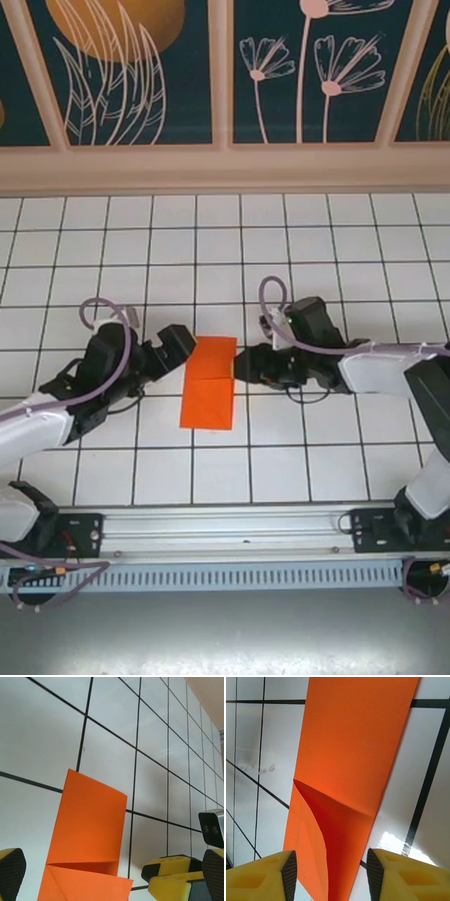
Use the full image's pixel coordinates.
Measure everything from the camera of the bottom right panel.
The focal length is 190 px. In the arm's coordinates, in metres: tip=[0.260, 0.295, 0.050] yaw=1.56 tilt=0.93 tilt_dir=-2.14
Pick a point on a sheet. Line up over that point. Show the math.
Sheet: pixel (357, 752)
Going straight down, the gripper lands at: (378, 842)
Error right in the image ≈ -0.014 m
Error up in the image ≈ 0.057 m
Image right, in the arm's axes = (cos(yaw), sin(yaw)) = (cos(1.56), sin(1.56)) = (0.011, 1.000)
Image up, in the arm's axes = (-sin(yaw), cos(yaw)) = (-1.000, 0.011)
Move = error right × image right + error up × image up = -0.014 × (0.011, 1.000) + 0.057 × (-1.000, 0.011) = (-0.057, -0.013) m
Target = tip + move = (0.260, 0.295) + (-0.057, -0.013) = (0.203, 0.282) m
Length of the move = √((-0.057)² + (-0.013)²) = 0.058 m
Lined up before the move (within 0.02 m)? 0.058 ≥ 0.02, so no
